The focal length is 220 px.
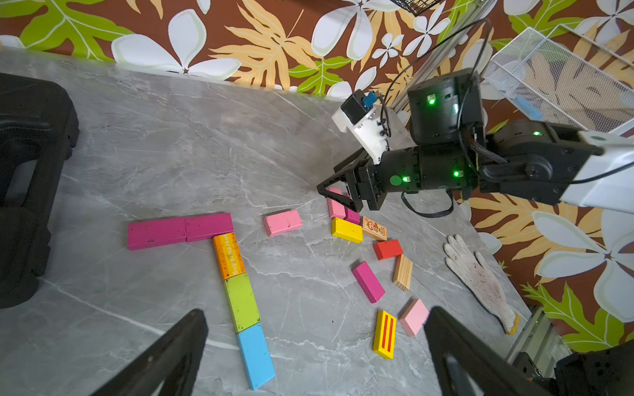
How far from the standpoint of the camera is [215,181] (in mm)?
368

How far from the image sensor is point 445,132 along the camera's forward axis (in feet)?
0.81

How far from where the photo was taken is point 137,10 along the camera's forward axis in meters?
0.37

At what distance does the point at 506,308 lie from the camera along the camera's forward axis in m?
0.54

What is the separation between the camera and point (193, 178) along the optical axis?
1.157ft

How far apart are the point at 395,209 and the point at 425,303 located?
19.8 cm

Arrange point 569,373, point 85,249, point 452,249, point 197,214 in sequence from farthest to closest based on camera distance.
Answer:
1. point 452,249
2. point 569,373
3. point 197,214
4. point 85,249

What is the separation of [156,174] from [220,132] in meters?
0.14

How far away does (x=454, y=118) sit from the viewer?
9.40 inches

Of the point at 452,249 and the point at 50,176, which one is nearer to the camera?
the point at 50,176

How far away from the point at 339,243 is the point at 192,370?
348 millimetres

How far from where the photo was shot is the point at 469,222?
26.89 inches

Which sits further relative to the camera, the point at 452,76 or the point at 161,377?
the point at 452,76

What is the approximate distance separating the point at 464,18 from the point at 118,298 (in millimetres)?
990

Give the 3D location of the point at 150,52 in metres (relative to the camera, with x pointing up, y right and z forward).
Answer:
(0.262, -0.320, 0.425)

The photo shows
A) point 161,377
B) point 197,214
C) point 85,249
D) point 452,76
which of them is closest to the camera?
point 161,377

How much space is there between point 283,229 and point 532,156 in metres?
0.31

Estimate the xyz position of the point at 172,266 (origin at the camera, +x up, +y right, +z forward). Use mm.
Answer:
(-81, -182, 283)

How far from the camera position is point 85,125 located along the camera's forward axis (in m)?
0.32

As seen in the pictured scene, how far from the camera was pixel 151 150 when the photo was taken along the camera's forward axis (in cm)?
34.3

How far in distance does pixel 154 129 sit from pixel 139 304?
252mm

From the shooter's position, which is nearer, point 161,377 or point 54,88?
point 161,377

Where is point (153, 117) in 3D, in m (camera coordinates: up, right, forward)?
(0.126, -0.274, 0.374)
